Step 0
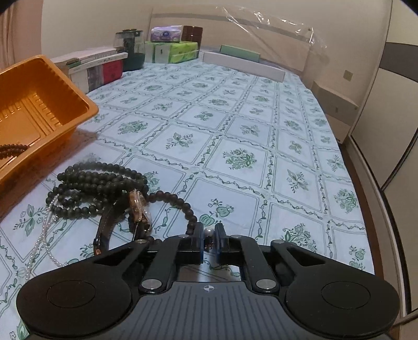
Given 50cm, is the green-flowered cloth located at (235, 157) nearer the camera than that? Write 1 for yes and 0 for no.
1
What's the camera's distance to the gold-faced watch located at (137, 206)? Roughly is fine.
15cm
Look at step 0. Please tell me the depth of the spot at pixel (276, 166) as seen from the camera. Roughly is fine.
27cm
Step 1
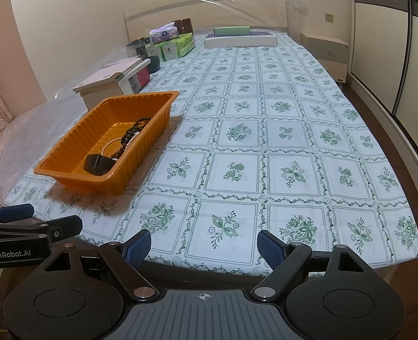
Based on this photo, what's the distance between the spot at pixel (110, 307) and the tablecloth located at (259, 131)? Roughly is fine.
37cm
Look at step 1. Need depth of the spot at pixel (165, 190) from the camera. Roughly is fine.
29cm
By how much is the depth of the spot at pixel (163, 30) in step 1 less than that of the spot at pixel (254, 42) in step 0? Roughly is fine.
56cm
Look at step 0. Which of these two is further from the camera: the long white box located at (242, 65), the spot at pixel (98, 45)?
the spot at pixel (98, 45)
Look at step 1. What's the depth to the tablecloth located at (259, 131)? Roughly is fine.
37cm
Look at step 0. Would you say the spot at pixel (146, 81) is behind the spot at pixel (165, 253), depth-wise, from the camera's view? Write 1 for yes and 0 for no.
1
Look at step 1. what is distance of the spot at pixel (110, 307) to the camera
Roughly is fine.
4cm
